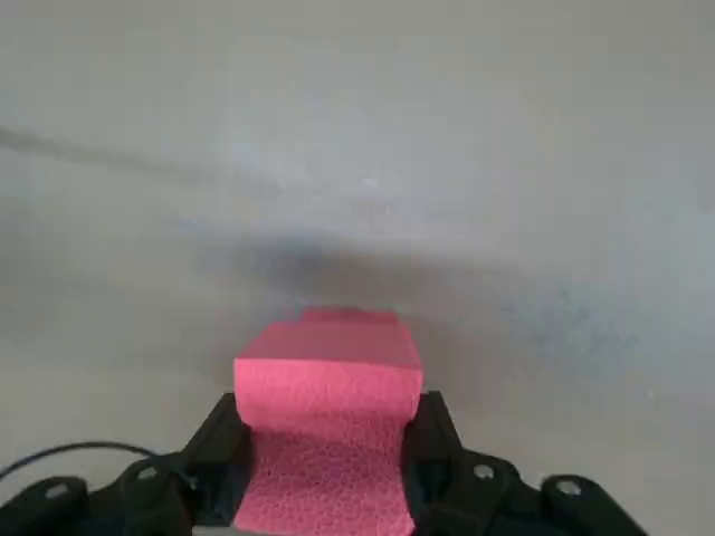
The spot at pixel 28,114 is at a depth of 0.28 meters.
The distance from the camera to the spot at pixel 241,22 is 0.27 meters.
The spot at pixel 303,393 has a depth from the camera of 0.12 meters.
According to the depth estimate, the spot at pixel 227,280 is 0.29 meters from the camera.
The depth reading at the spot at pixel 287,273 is 0.29 meters.
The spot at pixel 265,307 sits 0.29 meters from the camera.
